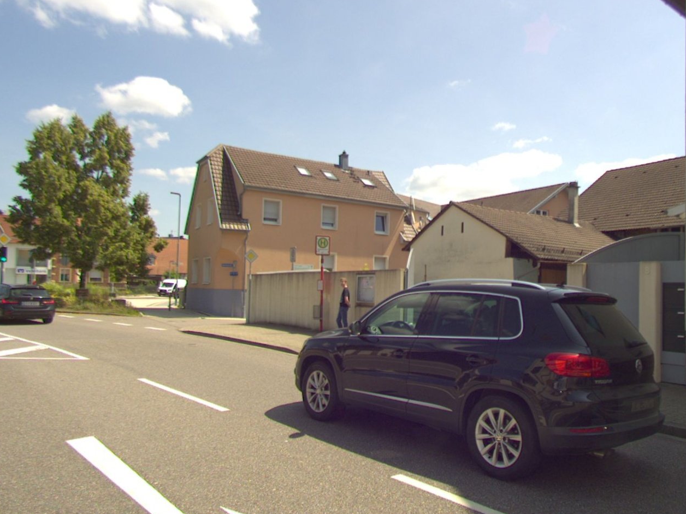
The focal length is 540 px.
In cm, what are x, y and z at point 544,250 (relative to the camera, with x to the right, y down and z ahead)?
(832, -26, 2164)

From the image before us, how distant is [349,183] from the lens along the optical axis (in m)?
35.8

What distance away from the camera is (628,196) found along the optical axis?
31099 millimetres

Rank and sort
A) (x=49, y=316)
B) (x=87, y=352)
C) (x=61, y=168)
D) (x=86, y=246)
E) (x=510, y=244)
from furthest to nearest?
(x=61, y=168), (x=86, y=246), (x=510, y=244), (x=49, y=316), (x=87, y=352)

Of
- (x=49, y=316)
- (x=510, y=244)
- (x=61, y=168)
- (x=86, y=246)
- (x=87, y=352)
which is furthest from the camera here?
(x=61, y=168)

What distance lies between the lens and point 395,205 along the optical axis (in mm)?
34907

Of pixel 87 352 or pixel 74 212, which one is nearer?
pixel 87 352

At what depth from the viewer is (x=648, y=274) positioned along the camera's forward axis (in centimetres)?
861

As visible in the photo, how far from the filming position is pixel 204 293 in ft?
106

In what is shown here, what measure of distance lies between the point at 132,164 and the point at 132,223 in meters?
3.62

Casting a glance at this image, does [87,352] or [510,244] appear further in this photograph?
[510,244]

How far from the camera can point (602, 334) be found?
3.86 metres

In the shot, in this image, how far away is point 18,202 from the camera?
3296 cm

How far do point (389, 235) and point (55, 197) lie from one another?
18647 millimetres

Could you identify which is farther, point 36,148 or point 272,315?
point 36,148

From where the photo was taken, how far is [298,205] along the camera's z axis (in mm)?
31919

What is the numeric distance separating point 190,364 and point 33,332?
9.95 m

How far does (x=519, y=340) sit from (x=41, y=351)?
11612mm

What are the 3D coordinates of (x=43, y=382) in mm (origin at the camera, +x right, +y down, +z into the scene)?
(-4430, 1841, 8683)

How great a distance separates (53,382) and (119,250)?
23.9 metres

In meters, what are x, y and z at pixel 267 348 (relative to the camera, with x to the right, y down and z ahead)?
(-1.88, 2.26, 14.13)

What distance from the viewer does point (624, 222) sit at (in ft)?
93.3

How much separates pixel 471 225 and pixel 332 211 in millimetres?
11148
